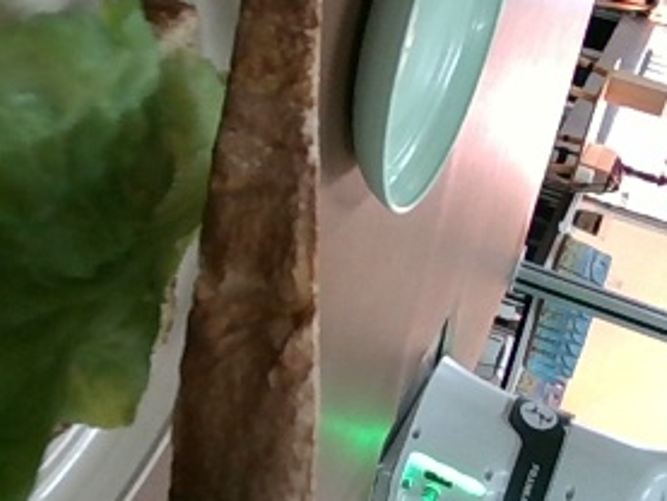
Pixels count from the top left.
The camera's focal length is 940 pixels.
<question>Estimate depth: point (174, 244). Measure in m. Answer in JSON.</question>
<answer>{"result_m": 0.208}</answer>
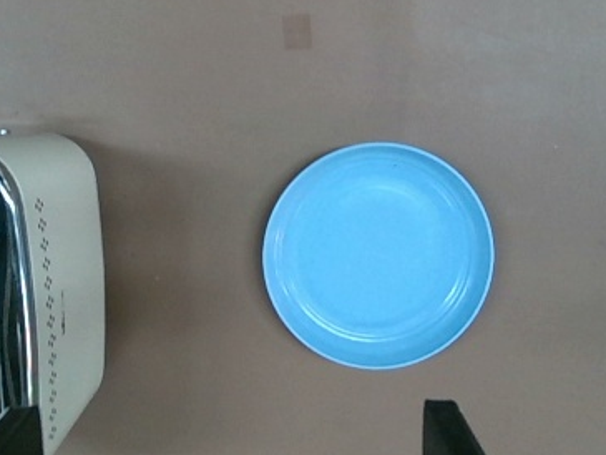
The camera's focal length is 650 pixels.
<question>Estimate depth: point (211, 296). Measure in m. Answer in JSON.</question>
<answer>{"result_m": 0.583}</answer>
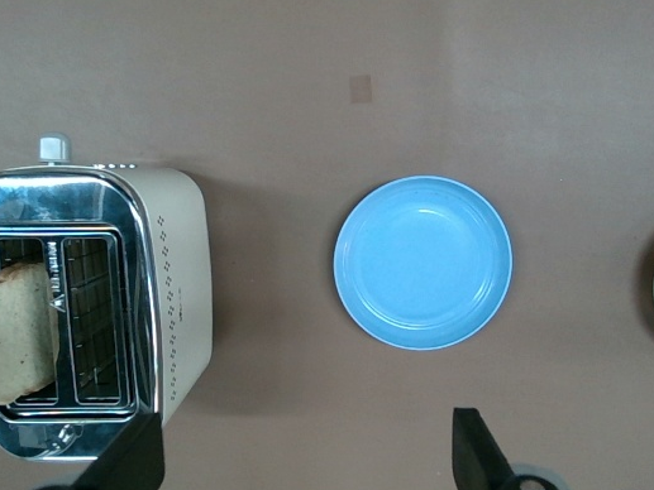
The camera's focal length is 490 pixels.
<question>Estimate depth: point (581, 398). Measure in m. Answer in JSON.</question>
<answer>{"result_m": 0.585}</answer>
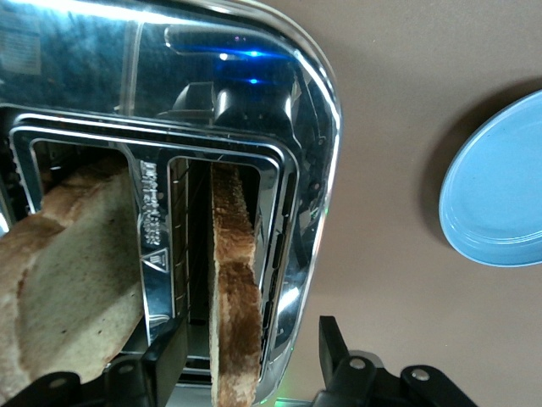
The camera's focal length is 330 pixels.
<question>Estimate depth: point (280, 265). Measure in m. Answer in JSON.</question>
<answer>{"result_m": 0.156}</answer>
